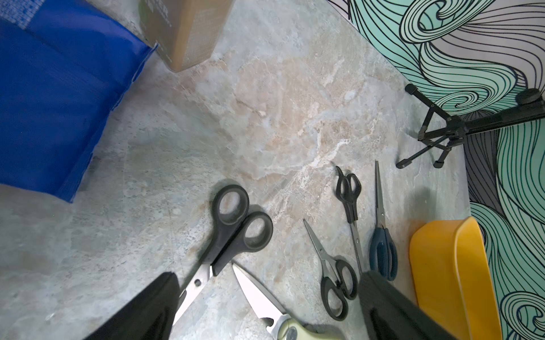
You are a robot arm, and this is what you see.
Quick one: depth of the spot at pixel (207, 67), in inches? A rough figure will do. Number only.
7
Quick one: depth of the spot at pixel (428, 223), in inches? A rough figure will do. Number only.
14
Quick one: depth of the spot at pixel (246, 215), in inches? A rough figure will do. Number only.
7
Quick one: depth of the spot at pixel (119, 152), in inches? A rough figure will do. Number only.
5
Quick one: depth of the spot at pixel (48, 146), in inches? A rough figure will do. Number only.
4
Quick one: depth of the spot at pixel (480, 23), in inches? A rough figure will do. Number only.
14
